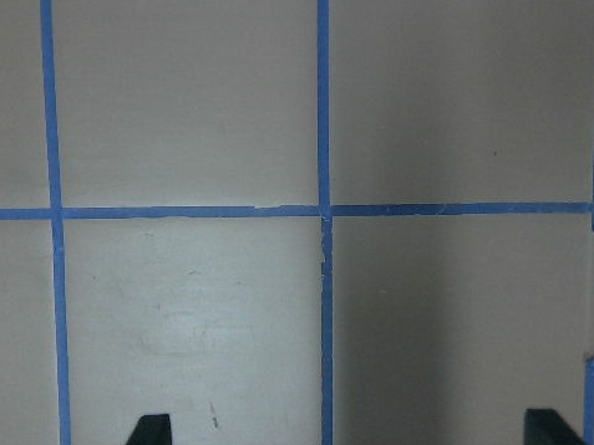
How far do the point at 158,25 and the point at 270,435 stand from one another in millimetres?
381

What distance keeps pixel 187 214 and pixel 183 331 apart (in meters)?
0.107

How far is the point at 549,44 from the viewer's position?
49.6 centimetres

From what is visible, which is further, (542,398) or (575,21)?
(542,398)

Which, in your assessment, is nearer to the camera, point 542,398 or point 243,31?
point 243,31

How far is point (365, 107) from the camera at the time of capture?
1.649 feet

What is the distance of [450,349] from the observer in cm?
52.5

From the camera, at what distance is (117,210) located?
0.513 m

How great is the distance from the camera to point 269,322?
523 mm

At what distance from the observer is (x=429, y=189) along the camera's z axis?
0.510 m

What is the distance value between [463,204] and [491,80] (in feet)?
0.364

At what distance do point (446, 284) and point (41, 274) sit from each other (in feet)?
1.193

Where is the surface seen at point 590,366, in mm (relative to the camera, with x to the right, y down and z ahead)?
(269, 132, 526)

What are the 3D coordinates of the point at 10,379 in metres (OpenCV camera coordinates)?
(-0.261, 0.144, 0.529)

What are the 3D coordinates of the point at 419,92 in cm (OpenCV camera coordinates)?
(10.7, -11.4, 50.1)

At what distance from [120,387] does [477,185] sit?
0.371 m

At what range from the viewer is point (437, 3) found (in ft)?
1.616

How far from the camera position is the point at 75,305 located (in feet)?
1.713

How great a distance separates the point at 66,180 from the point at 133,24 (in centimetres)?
14.9

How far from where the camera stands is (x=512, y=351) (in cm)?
52.5
